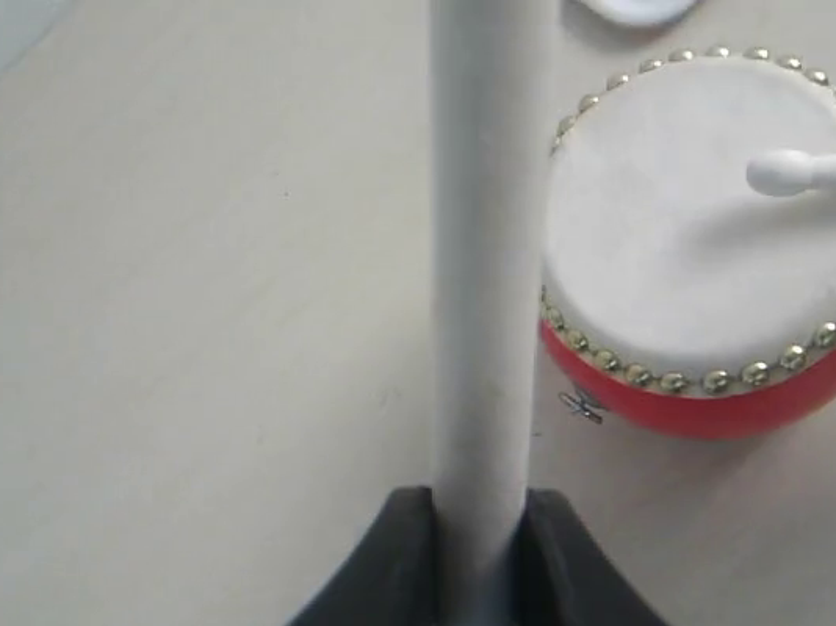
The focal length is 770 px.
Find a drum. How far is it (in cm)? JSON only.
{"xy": [714, 309], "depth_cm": 24.2}
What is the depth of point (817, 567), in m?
0.310
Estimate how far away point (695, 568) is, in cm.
32.5
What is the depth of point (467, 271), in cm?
9.3
